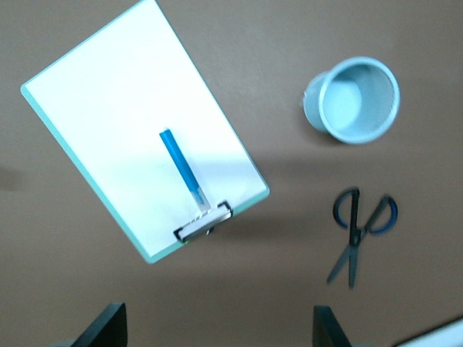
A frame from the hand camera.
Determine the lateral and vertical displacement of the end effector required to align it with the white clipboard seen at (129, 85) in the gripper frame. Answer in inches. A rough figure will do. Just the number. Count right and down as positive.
-6, -7

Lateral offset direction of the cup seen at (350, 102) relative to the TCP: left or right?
right

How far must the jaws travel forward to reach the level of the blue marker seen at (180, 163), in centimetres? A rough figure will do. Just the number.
29

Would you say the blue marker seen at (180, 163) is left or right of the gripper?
left

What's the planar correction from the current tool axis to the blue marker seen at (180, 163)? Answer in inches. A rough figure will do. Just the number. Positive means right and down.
-3, -3

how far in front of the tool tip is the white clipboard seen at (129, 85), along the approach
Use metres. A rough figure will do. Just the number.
0.29

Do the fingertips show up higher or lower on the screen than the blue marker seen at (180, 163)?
lower

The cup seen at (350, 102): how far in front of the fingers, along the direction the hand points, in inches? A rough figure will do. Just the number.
11

